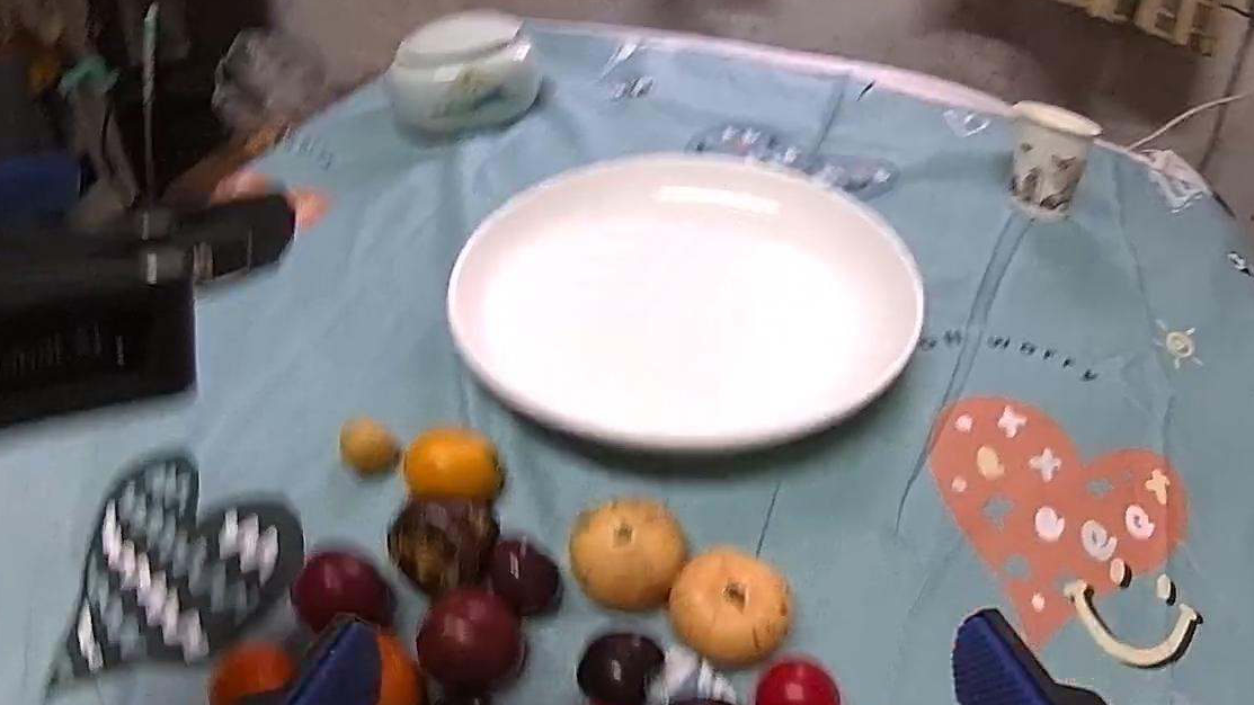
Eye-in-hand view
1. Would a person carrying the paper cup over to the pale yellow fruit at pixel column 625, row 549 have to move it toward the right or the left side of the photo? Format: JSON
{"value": "left"}
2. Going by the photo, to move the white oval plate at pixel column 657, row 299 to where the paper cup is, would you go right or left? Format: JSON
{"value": "right"}
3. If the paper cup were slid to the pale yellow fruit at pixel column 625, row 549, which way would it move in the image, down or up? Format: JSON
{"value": "down"}
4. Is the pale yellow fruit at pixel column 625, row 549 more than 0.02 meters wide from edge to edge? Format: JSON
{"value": true}
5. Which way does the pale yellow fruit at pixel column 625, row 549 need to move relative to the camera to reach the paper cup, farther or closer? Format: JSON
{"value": "farther"}
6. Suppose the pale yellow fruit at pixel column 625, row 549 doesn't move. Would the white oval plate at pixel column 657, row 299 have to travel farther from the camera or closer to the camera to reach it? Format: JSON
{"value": "closer"}
